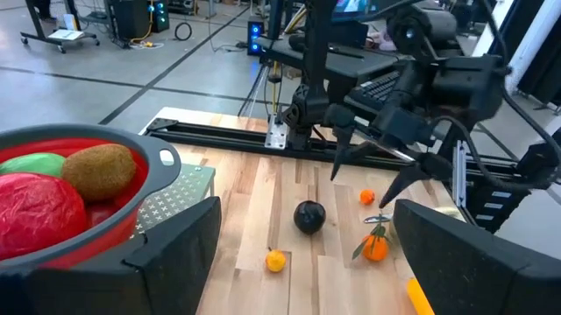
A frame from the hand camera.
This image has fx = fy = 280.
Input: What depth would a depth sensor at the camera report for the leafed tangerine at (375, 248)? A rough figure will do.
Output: 19 in
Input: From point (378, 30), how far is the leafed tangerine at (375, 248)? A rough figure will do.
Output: 41 in
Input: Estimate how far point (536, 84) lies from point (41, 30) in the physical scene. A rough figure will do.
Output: 251 in
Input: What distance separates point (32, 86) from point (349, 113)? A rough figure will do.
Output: 136 in
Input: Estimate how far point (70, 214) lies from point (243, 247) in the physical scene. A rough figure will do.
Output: 11 in
